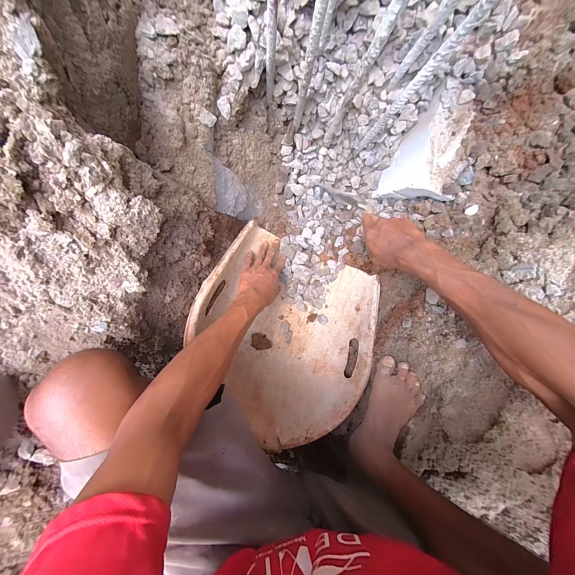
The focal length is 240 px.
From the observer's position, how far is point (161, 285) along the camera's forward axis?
40.1 centimetres

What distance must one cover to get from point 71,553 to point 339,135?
69.6cm

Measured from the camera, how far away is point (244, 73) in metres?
0.402

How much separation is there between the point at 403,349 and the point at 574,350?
0.235 meters

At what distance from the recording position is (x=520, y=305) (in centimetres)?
27.5

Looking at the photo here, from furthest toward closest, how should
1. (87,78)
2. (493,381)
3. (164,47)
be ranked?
(493,381), (164,47), (87,78)

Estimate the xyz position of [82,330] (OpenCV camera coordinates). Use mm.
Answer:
(-299, 63, 356)

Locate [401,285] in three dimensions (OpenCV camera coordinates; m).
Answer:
(0.232, -0.003, 0.494)

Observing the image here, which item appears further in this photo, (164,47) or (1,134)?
(164,47)

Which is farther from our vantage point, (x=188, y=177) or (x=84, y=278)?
(x=188, y=177)

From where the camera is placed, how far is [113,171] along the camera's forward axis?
265mm

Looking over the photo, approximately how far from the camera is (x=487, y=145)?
0.445 m

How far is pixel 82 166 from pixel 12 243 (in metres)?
0.121

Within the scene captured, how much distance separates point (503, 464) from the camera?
0.401 meters

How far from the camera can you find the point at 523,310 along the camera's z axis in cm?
27.0

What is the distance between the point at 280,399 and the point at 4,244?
20.38 inches

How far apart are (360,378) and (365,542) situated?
0.888 feet

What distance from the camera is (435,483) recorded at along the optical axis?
1.599 ft

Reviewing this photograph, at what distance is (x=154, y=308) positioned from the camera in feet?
1.349

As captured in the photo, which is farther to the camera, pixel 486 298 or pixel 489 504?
pixel 489 504

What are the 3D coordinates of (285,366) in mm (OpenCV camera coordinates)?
(-5, 195, 599)

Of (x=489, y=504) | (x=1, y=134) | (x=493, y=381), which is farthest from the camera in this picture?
(x=489, y=504)

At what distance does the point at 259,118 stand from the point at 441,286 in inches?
17.69
